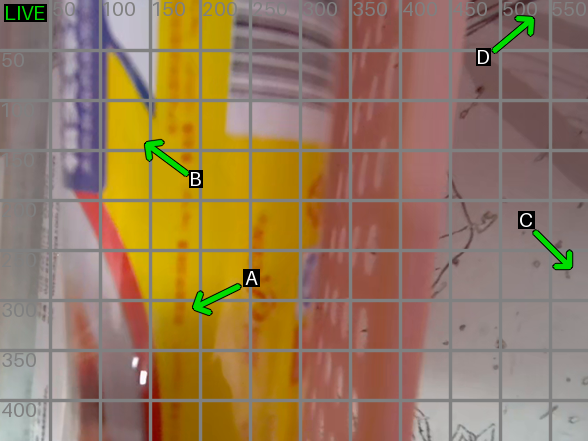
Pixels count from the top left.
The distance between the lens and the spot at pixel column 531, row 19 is 0.16 m.
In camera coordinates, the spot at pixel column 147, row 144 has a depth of 0.06 m.
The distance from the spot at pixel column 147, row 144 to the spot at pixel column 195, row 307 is 0.02 m.
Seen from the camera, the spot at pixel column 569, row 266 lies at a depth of 0.16 m.
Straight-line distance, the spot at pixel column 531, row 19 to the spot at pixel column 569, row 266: 0.07 m.
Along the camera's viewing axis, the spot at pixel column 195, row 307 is 0.06 m out.
